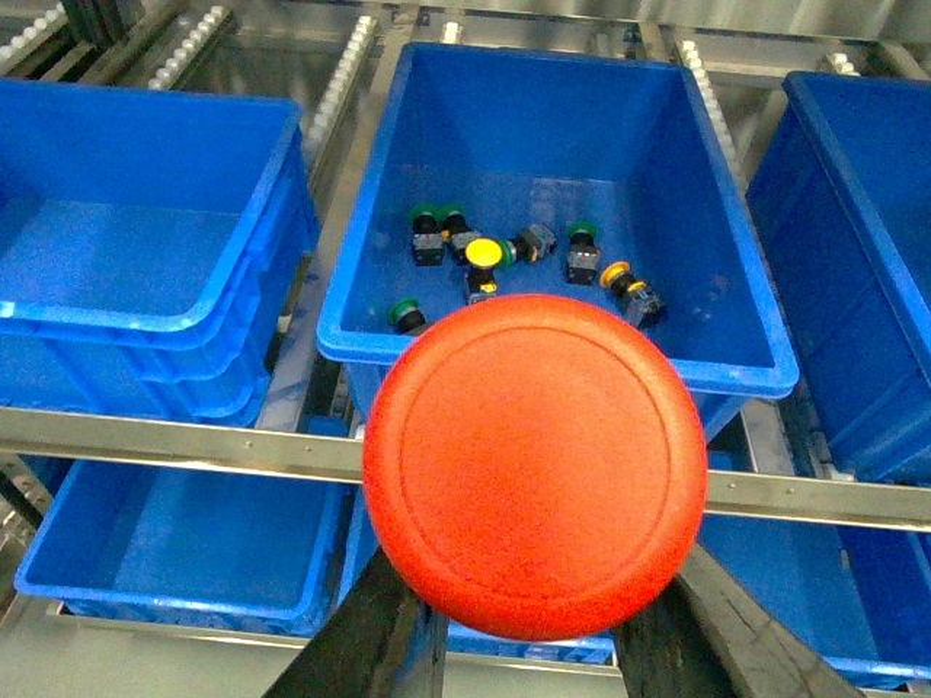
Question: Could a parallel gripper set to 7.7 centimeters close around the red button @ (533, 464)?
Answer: Yes.

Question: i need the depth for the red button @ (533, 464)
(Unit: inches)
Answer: 2.5 inches.

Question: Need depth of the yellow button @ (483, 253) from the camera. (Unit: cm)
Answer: 64.3 centimeters.

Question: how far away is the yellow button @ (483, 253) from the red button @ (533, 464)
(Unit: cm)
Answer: 59.2 centimeters.

